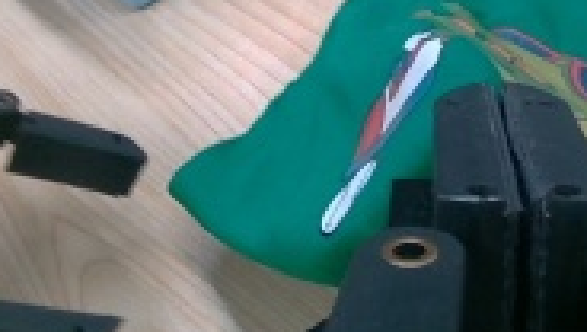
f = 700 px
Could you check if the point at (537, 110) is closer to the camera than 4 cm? No.
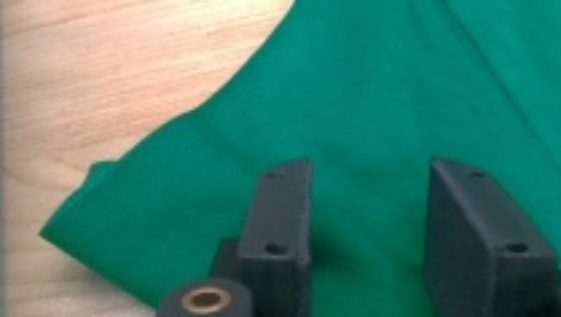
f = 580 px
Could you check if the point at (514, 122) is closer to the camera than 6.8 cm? No.
